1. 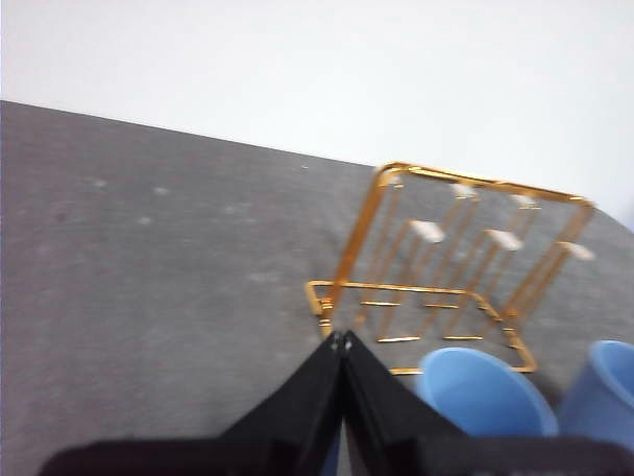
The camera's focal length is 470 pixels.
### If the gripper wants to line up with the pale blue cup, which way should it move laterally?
Right.

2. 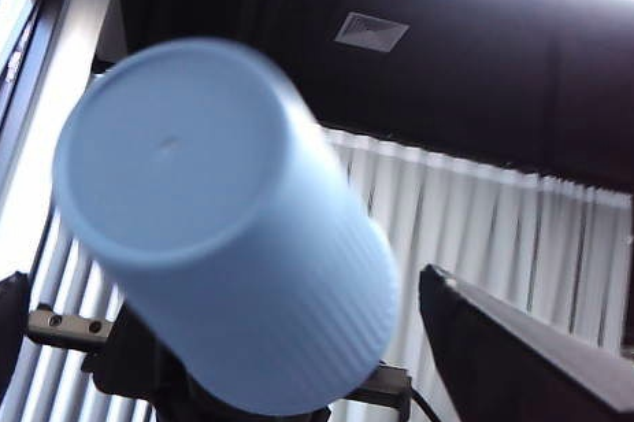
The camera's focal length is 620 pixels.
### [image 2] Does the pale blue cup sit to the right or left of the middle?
Left.

